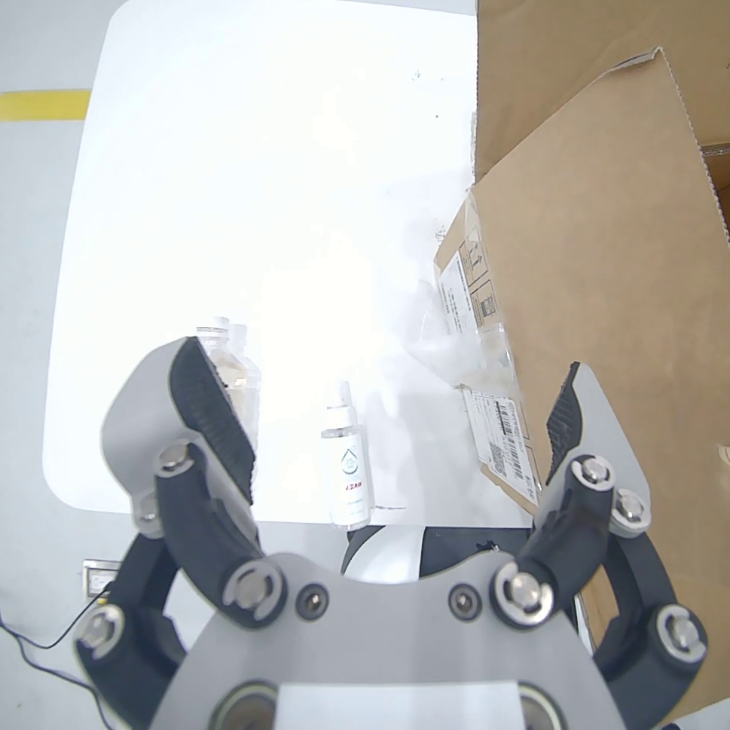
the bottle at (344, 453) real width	4.2 cm
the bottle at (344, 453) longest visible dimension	13.9 cm
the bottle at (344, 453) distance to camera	33.6 cm
